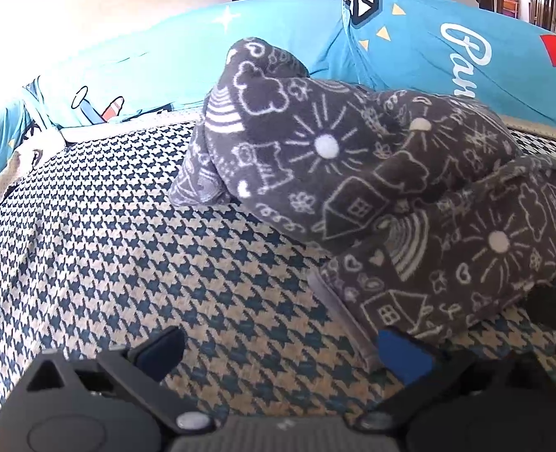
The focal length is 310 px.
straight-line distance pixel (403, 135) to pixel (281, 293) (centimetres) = 16.0
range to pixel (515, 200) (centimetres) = 19.3
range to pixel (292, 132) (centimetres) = 20.6
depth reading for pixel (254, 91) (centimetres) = 19.8
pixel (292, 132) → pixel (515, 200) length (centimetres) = 18.4
